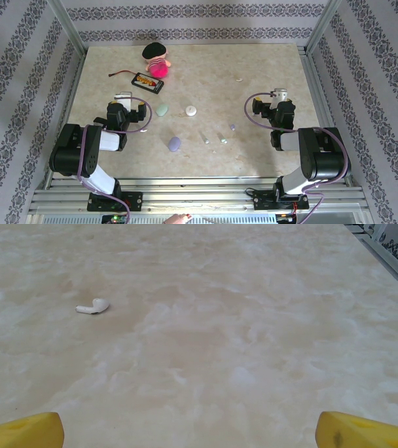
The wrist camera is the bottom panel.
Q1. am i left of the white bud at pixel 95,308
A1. no

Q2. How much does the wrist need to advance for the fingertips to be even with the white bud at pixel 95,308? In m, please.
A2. 0.171m

